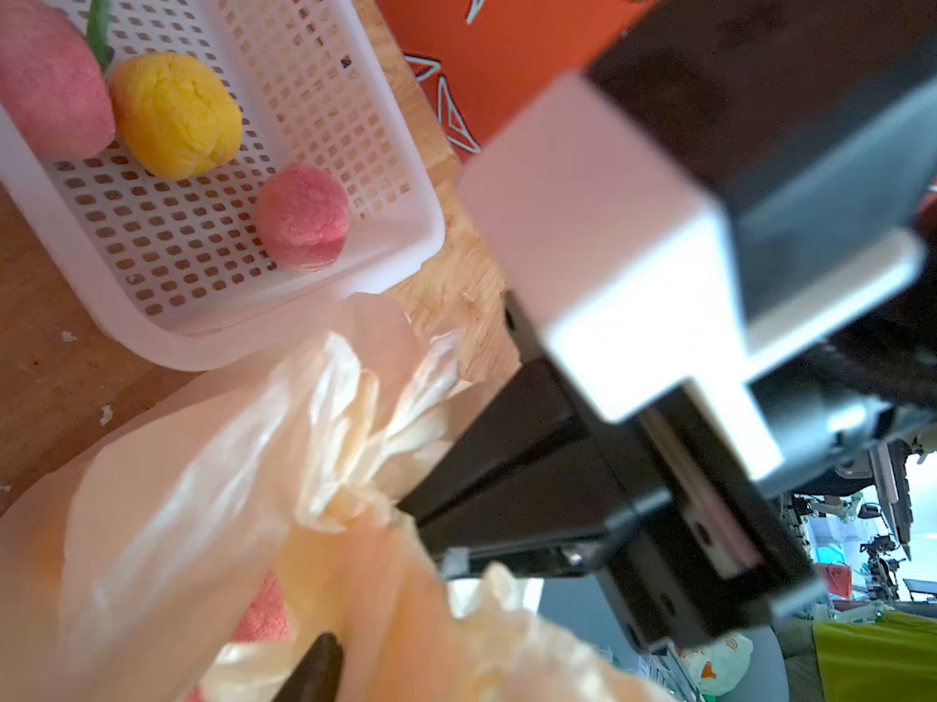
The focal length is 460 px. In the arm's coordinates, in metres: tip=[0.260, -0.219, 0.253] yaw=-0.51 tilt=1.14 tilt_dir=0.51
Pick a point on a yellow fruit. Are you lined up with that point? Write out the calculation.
Yellow fruit: pixel (175, 106)
Going straight down, the gripper lands at: (449, 656)
Gap right in the picture ≈ -0.051 m
Gap up in the picture ≈ 0.255 m
Picture right, in the arm's axes = (cos(yaw), sin(yaw)) = (cos(-0.51), sin(-0.51)) = (0.873, -0.488)
Picture up, in the arm's axes = (-sin(yaw), cos(yaw)) = (0.488, 0.873)
Move = gap right · picture right + gap up · picture up = -0.051 · (0.873, -0.488) + 0.255 · (0.488, 0.873) = (0.080, 0.248) m
Goal = tip + move = (0.260, -0.219) + (0.080, 0.248) = (0.340, 0.029) m
Length of the move = √(0.080² + 0.248²) = 0.261 m
Lined up (within 0.02 m)? 0.261 ≥ 0.02, so no
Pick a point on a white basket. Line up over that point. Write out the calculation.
White basket: pixel (179, 285)
Going straight down, the gripper lands at: (449, 656)
Gap right in the picture ≈ -0.013 m
Gap up in the picture ≈ 0.191 m
Picture right, in the arm's axes = (cos(yaw), sin(yaw)) = (cos(-0.51), sin(-0.51)) = (0.873, -0.488)
Picture up, in the arm's axes = (-sin(yaw), cos(yaw)) = (0.488, 0.873)
Move = gap right · picture right + gap up · picture up = -0.013 · (0.873, -0.488) + 0.191 · (0.488, 0.873) = (0.082, 0.173) m
Goal = tip + move = (0.260, -0.219) + (0.082, 0.173) = (0.342, -0.046) m
Length of the move = √(0.082² + 0.173²) = 0.191 m
Already lined up (within 0.02 m)? 0.191 ≥ 0.02, so no
